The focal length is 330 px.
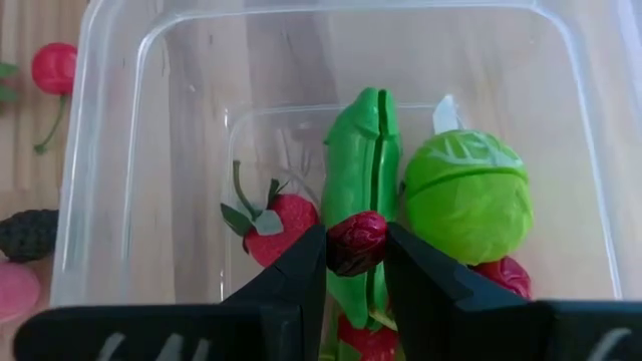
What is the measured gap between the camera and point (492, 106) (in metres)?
0.164

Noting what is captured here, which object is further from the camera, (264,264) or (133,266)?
(133,266)

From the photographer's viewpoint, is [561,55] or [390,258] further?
[561,55]

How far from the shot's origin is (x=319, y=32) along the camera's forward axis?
0.171 metres

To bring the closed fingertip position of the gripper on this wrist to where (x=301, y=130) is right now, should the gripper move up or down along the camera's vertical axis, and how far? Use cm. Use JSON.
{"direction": "up", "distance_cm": 4.4}

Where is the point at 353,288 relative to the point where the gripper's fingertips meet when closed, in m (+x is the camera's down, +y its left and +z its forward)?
(0.019, 0.001, 0.006)

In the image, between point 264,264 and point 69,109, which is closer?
point 264,264

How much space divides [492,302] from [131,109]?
17.8 cm

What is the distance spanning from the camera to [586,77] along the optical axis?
6.56 inches

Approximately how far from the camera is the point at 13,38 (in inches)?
6.78

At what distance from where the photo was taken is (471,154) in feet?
0.380

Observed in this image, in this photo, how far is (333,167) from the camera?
13.0 cm

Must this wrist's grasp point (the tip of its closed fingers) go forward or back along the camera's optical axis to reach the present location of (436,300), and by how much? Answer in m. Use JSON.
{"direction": "back", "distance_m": 0.046}

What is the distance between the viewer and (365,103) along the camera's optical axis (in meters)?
0.130

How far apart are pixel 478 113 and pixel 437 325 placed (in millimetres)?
130

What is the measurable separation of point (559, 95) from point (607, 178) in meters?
0.047

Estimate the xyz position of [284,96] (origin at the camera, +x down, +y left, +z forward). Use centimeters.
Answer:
(-4.3, 2.2, 16.6)

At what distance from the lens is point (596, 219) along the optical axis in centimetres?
15.4

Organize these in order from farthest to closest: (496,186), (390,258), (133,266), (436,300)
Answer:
(133,266) > (496,186) > (390,258) > (436,300)

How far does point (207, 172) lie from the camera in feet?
0.524

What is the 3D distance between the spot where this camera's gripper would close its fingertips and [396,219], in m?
0.024

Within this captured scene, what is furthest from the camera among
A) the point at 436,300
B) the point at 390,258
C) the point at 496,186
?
the point at 496,186

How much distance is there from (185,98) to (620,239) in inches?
8.80

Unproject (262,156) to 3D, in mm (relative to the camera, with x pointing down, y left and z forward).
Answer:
(-12, 32, 161)

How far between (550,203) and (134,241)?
0.658 ft

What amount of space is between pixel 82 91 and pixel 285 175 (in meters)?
0.113

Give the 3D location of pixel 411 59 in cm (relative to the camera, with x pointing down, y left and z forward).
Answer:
(-6.4, -4.4, 16.9)
